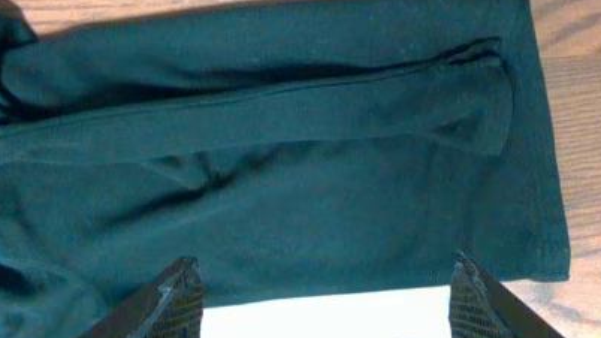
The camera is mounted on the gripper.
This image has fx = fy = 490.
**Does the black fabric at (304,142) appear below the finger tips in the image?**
no

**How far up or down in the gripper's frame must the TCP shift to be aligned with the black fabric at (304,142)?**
down: 0.110 m

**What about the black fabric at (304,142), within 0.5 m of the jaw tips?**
yes

